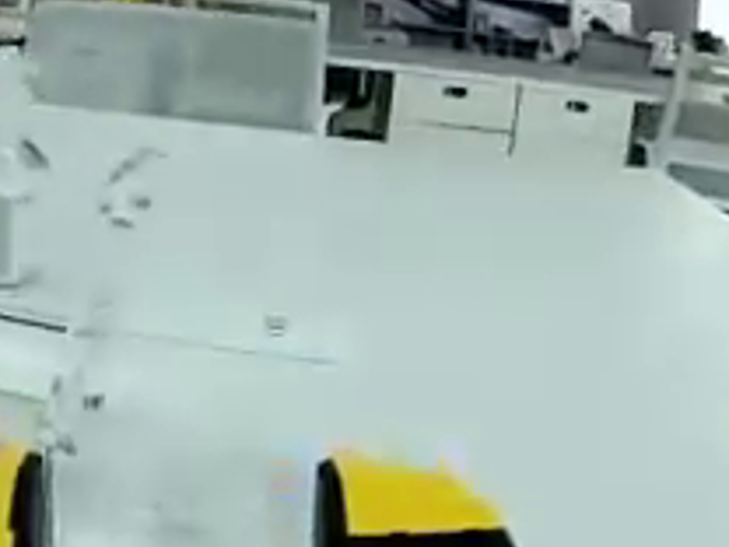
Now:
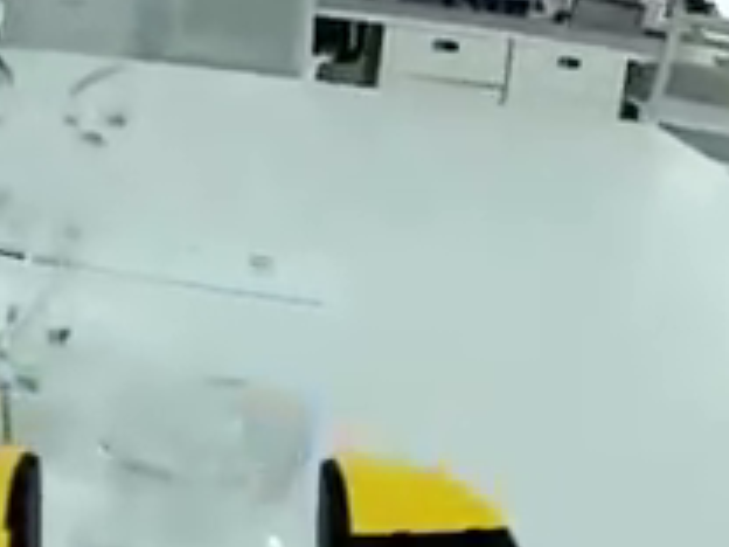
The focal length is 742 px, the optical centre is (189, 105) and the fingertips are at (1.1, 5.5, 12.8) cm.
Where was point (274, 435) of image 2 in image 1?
[295, 489]
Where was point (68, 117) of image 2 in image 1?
[102, 205]
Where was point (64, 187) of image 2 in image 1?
[97, 263]
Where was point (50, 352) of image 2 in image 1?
[86, 416]
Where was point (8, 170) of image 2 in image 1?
[44, 247]
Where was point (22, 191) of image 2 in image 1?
[57, 266]
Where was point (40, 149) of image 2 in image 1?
[72, 227]
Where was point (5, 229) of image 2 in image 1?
[44, 303]
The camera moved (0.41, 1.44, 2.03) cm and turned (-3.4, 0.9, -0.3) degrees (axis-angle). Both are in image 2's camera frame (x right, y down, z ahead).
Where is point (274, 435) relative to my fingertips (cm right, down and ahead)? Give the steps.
Match in image 1: (295, 489)
Lens distortion: too large to triangulate
Depth by eye ~ 11.4 cm
Right of the camera ~ 1.4 cm
Down from the camera ~ 5.5 cm
From the fingertips = (right, down, depth) - fingertips = (1.4, 5.5, 11.4) - (1.1, 5.5, 12.8) = (0.3, 0.0, -1.4) cm
If I closed now, would that point be between the fingertips? yes
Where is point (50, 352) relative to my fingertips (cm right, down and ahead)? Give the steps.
Match in image 1: (86, 416)
Lens distortion: large, but it mostly cancels out here
With the camera's turn undone = (86, 416) rotated by (3.4, -0.9, 0.3) degrees = (75, 366)
Shift in x = 75 - 50 = 25 px
Pixels from centre = 75 - 189 = -114 px
Depth = (focal length * move right - pixels from centre * move ahead) / shift = (742 * 0.41 - (-114) * 2.03) / 25 = (304.22 - (-231.42)) / 25 = 535.64 / 25 = 21.4 cm
Right of the camera ~ -4.2 cm
Down from the camera ~ 7.5 cm
From the fingertips = (right, down, depth) - fingertips = (-4.2, 7.5, 21.4) - (1.1, 5.5, 12.8) = (-5.3, 2.0, 8.6) cm
If I closed now, would that point be between the fingertips? no
